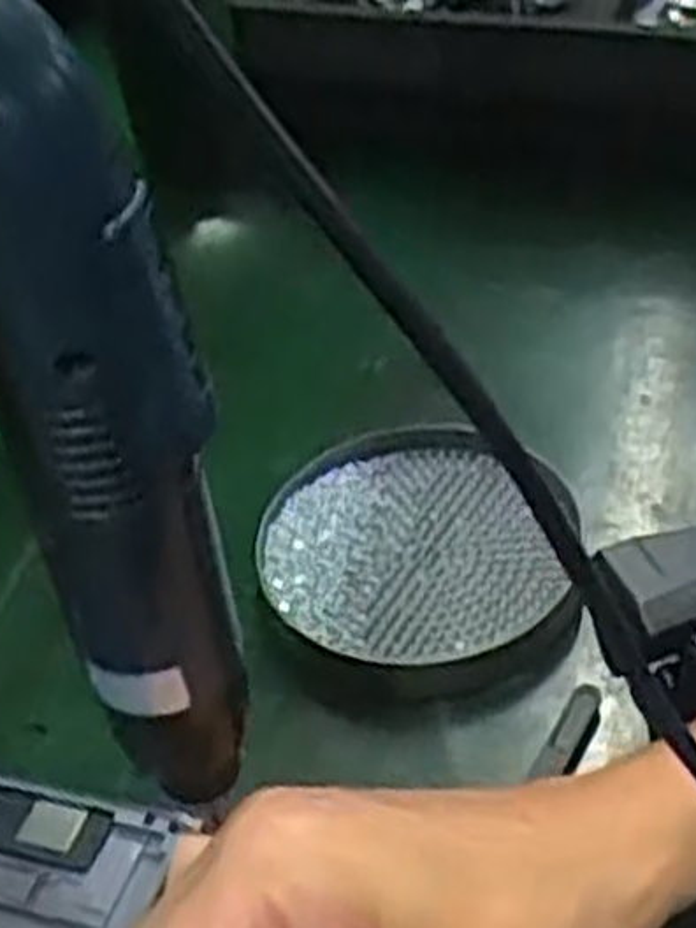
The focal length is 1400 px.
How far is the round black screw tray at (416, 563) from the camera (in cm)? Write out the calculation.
Endpoints: (258, 590), (575, 590)
Physical span ≈ 11.3 cm
Apparent span = 575 − 258 = 317 px
Depth = focal length × physical span / apparent span = 1400 × 11.3 / 317 = 49.9 cm
